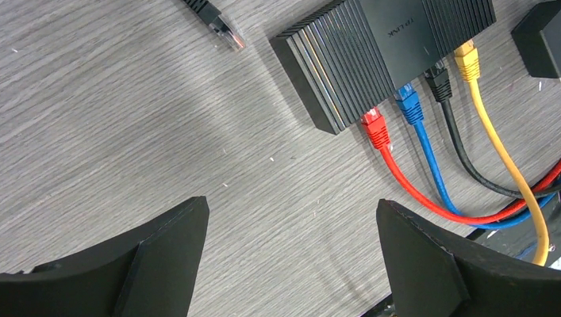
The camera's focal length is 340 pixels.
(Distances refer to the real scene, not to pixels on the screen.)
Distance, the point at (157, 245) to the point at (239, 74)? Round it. approximately 13 cm
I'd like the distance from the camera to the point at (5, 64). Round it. approximately 17 cm
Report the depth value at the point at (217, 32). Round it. approximately 18 cm
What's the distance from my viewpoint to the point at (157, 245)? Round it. approximately 10 cm
